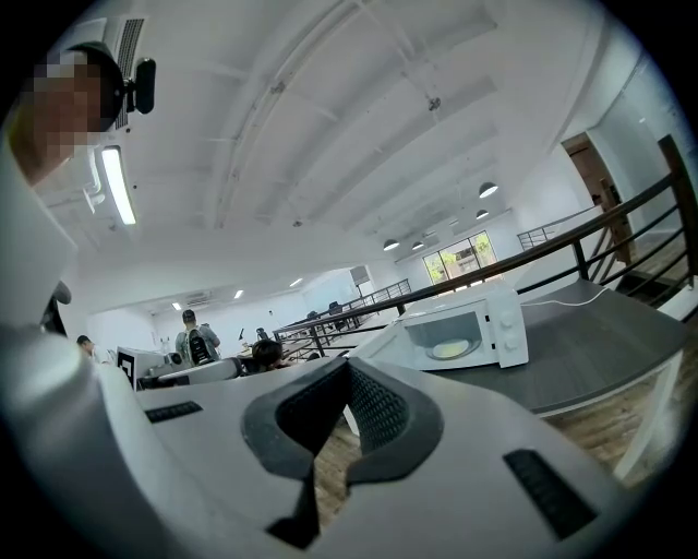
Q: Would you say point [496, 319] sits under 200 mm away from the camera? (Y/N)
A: N
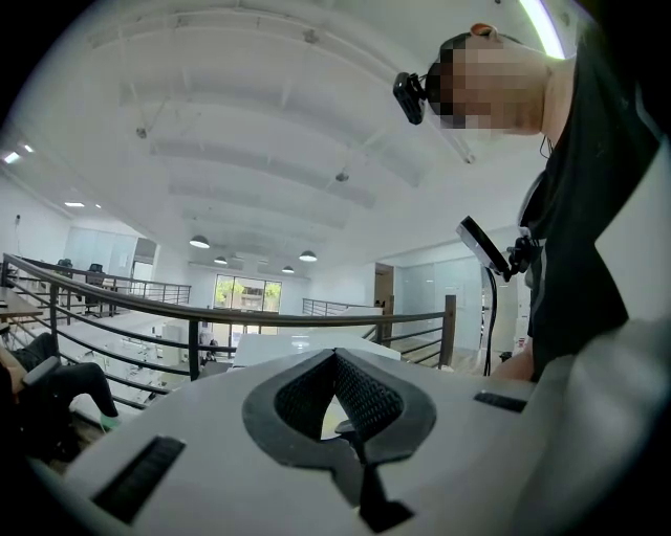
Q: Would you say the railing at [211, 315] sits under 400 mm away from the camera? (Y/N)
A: N
